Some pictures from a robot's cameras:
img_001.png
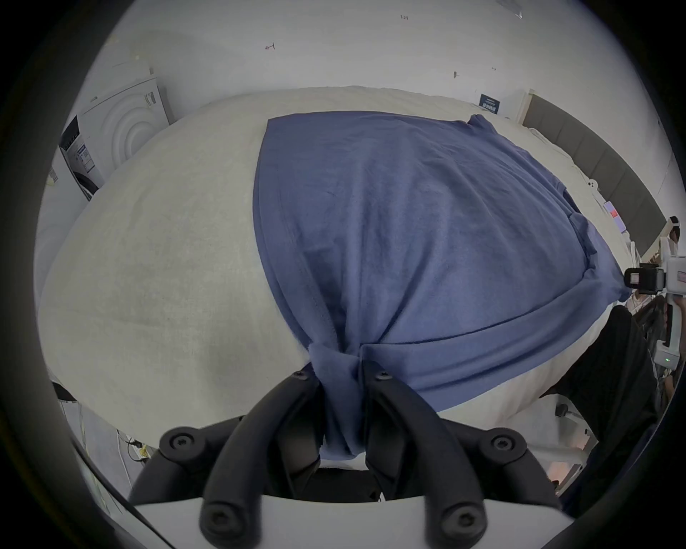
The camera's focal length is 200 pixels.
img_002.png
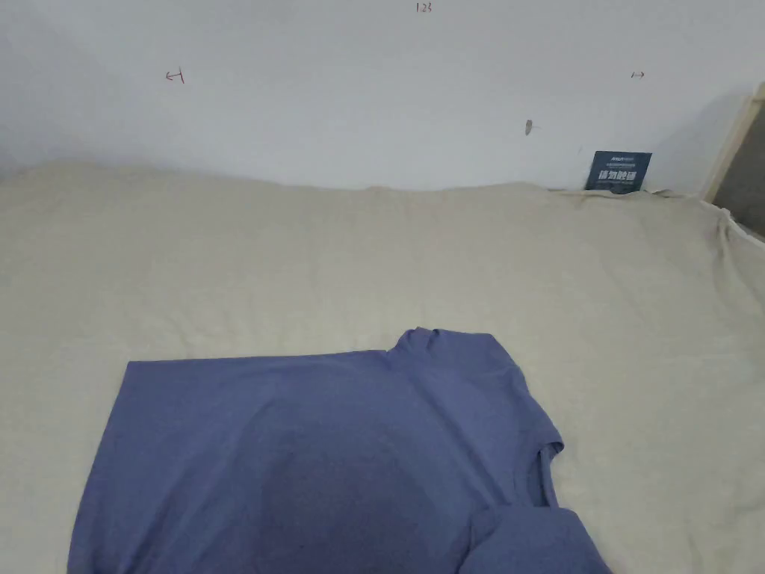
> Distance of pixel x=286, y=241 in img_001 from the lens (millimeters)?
~165 mm
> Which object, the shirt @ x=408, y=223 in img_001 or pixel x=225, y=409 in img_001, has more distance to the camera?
the shirt @ x=408, y=223 in img_001
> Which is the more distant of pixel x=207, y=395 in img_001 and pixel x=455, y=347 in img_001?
pixel x=455, y=347 in img_001
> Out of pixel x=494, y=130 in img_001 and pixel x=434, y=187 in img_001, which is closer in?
pixel x=434, y=187 in img_001
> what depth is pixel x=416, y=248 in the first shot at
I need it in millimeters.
~177 mm
